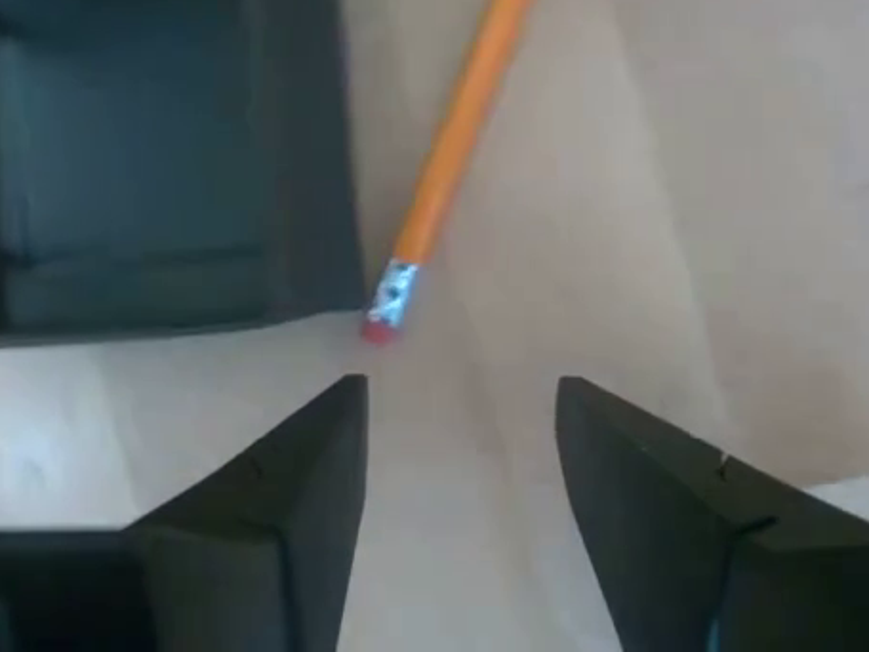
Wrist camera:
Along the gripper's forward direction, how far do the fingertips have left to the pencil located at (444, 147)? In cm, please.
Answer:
4.2
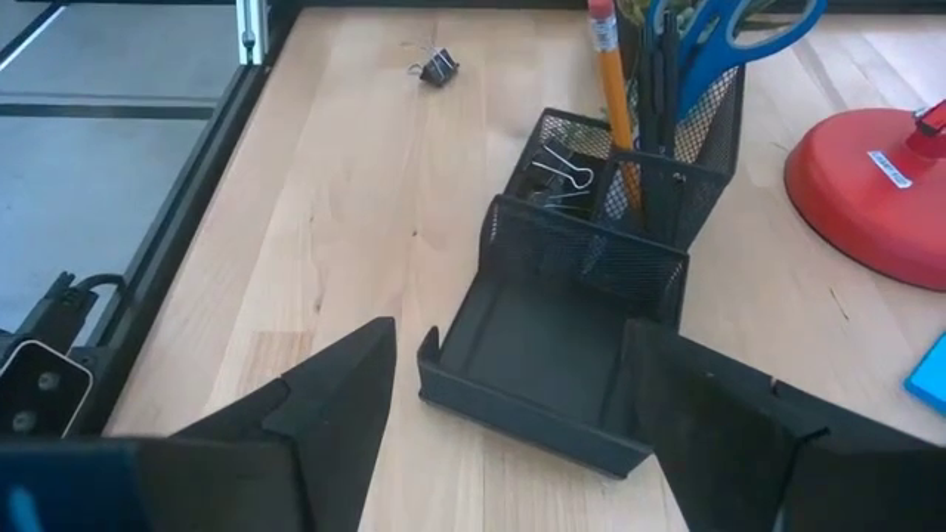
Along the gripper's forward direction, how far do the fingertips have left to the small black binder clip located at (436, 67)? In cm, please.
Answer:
34.0
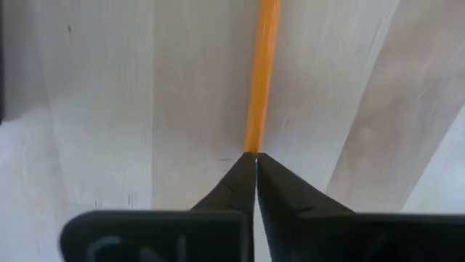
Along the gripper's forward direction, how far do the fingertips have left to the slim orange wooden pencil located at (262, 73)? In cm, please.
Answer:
0.7
